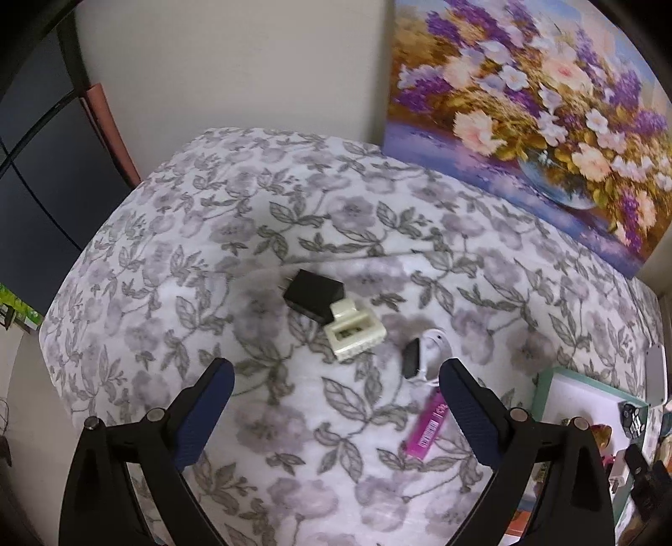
the depth at the surface at x=125, y=331? (in mm) Tell me briefly. The surface at x=125, y=331 lies at roughly 270 millimeters from the camera.
What distance is there between the surface at x=428, y=260 and the surface at x=366, y=89? (in mm) Tell me briefly. The Euclidean distance from the surface at x=428, y=260 to the surface at x=366, y=89 measures 360 millimeters.
Could you estimate how much farther the surface at x=508, y=156 is from the camera than the surface at x=231, y=351? (in mm) Tell me briefly. The depth of the surface at x=508, y=156 exceeds that of the surface at x=231, y=351 by 43 millimeters.
Estimate depth: the surface at x=312, y=450. (in mm) Tell me briefly. The camera is separated from the surface at x=312, y=450 by 206 millimeters.
Please report the distance between the lens and the surface at x=344, y=456. (in mm) Tell me briefly. In camera coordinates, the surface at x=344, y=456 has a depth of 201 millimeters.
I'm wondering how far the surface at x=231, y=351 is from the surface at x=508, y=156. (in mm) Tell me briefly. The surface at x=508, y=156 and the surface at x=231, y=351 are 475 millimeters apart.
At what distance from the camera does the surface at x=366, y=89 appear? (in mm) Tell me briefly. From where the picture was taken, the surface at x=366, y=89 is about 379 millimeters away.
Depth reading at the surface at x=428, y=260? (in mm) Tell me briefly. The range from the camera to the surface at x=428, y=260 is 284 millimeters.
